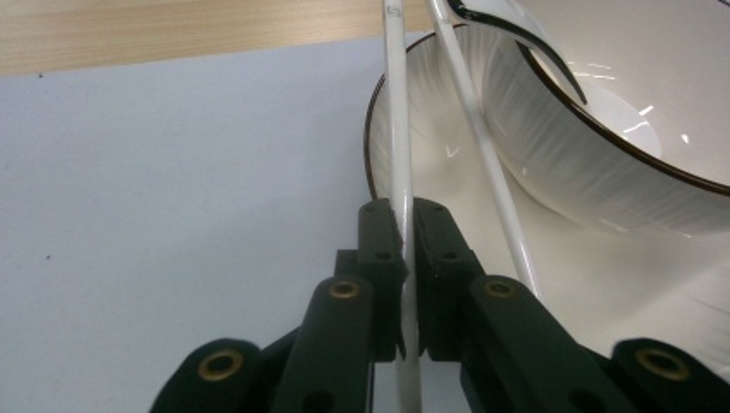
Question: Is it the case that pixel (441, 346) lies farther from the camera than pixel (696, 257)? (yes/no)
Answer: No.

Question: Is it the case that the bowl @ (620, 110) lies farther from the camera than pixel (491, 277)? (yes/no)
Answer: Yes.

Question: Is it the case that pixel (283, 92) lies farther from the camera than pixel (195, 295)? (yes/no)
Answer: Yes.

